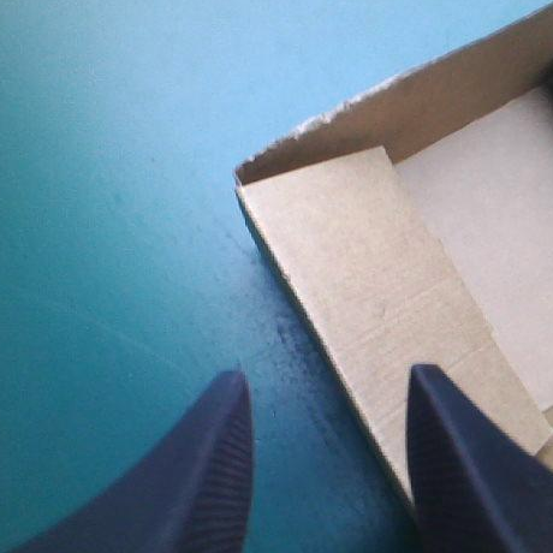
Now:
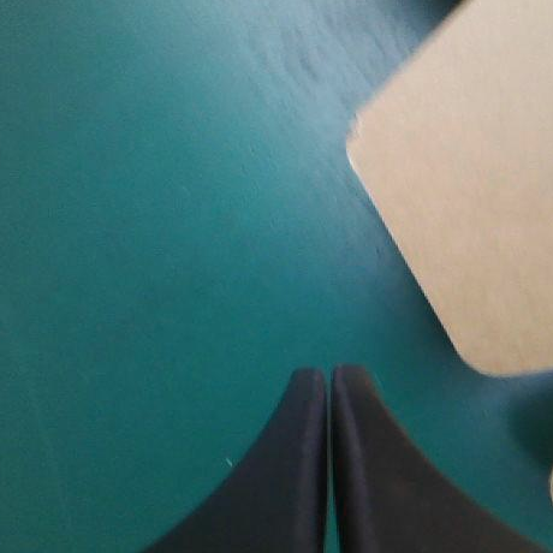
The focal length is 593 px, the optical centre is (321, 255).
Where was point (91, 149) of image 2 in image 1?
out of view
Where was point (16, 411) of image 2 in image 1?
out of view
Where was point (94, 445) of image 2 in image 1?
out of view
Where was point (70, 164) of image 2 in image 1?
out of view
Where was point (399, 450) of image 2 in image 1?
on the gripper
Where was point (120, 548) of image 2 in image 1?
out of view
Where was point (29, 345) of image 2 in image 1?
out of view
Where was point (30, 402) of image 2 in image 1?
out of view
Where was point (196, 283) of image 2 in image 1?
out of view
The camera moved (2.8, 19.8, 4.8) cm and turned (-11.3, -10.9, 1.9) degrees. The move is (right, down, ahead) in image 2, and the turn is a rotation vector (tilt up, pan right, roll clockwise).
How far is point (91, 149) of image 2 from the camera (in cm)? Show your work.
In image 1: out of view, so can't triangulate
Depth by eye: about 33.1 cm
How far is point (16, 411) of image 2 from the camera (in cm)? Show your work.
In image 1: out of view, so can't triangulate
Depth by eye: about 32.7 cm
